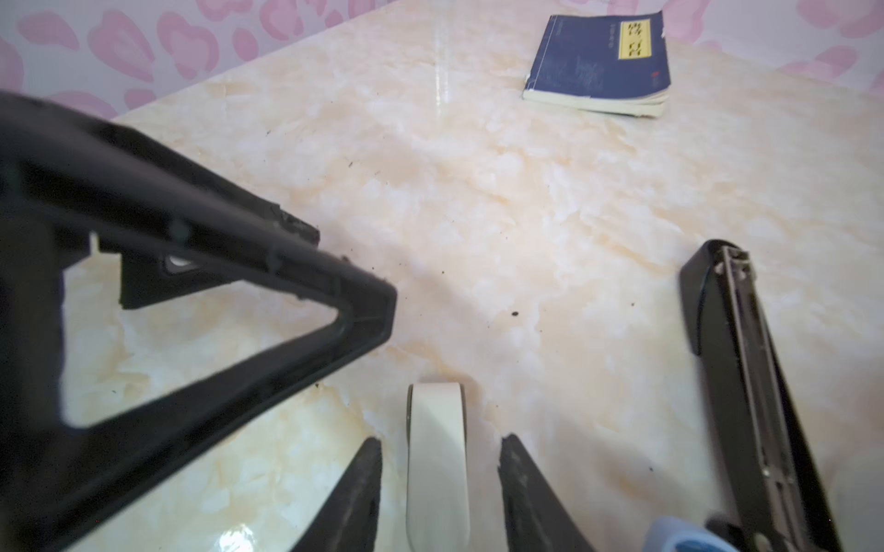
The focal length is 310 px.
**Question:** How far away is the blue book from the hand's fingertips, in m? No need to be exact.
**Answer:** 0.38 m from the fingertips.

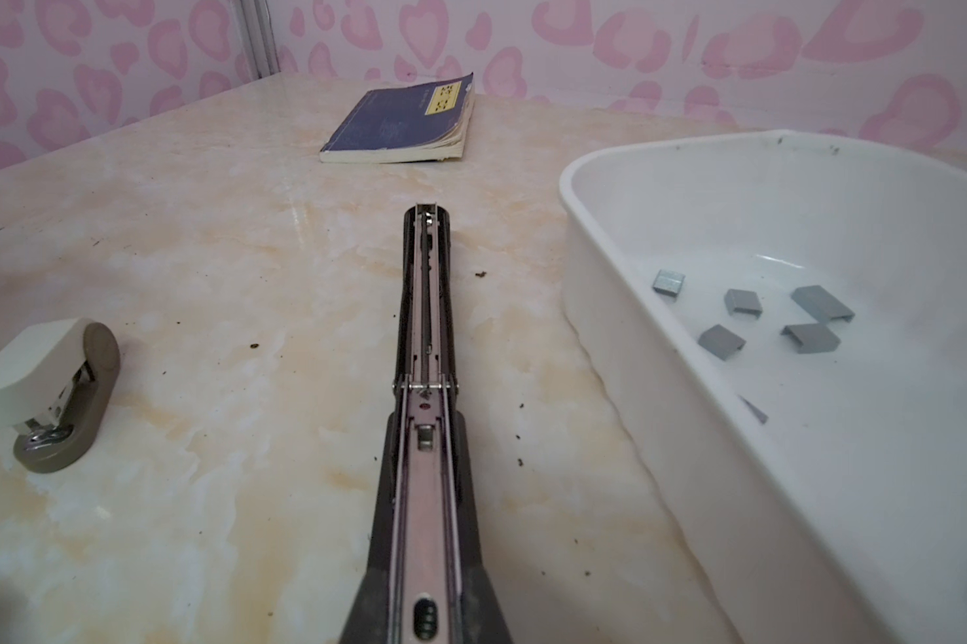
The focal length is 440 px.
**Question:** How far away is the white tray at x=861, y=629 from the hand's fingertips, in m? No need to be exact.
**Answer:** 0.08 m from the fingertips.

